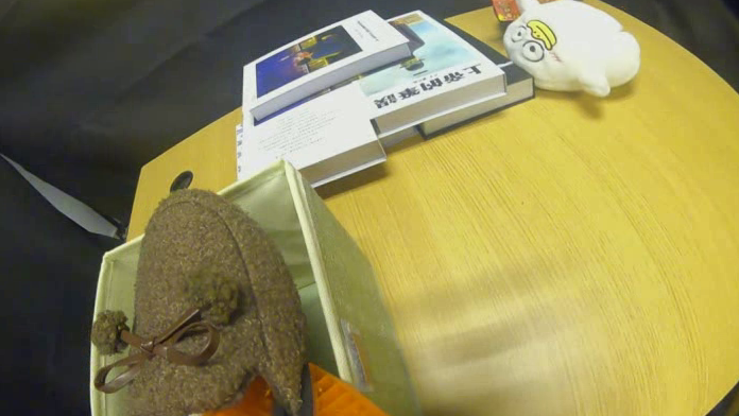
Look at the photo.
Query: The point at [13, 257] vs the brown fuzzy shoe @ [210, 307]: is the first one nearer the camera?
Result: no
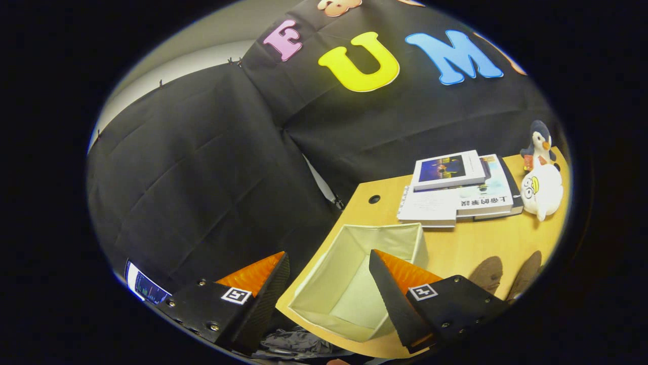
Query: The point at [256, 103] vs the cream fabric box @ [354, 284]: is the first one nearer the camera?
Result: no
